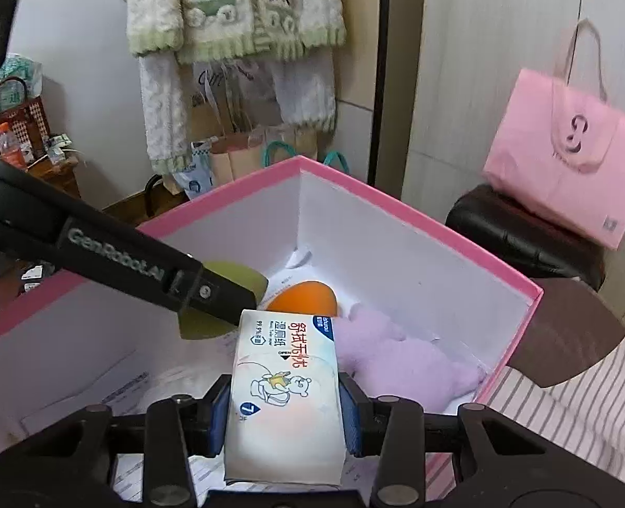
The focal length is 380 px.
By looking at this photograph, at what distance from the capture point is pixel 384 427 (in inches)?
3.67

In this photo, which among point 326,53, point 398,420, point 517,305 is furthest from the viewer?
point 326,53

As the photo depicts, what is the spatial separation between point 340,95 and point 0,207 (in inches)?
46.56

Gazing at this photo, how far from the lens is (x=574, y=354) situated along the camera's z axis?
323 millimetres

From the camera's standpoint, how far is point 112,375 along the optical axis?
0.242 metres

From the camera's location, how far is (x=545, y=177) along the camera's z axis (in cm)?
63.5

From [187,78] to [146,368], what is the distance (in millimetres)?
853

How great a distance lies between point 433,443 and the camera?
0.083 m

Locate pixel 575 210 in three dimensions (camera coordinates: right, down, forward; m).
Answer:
(0.492, -0.095, 0.604)

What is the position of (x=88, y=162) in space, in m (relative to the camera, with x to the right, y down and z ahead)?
(-0.846, -0.376, 1.289)

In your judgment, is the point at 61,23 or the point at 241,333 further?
the point at 61,23

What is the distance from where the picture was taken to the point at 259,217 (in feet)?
0.969

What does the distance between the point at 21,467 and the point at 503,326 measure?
24.6cm

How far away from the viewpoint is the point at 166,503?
0.161ft

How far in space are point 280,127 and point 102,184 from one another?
2.610ft

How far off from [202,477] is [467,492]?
0.198 m

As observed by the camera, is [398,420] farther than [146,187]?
No

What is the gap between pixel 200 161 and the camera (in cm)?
119.0

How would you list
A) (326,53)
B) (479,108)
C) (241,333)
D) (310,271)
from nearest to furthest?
(241,333) → (310,271) → (479,108) → (326,53)

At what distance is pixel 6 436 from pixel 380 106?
30.16 inches

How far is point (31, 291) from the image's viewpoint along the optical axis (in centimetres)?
17.5

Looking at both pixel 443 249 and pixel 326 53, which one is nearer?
pixel 443 249

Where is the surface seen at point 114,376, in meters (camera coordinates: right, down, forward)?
(-0.142, 0.086, 0.243)
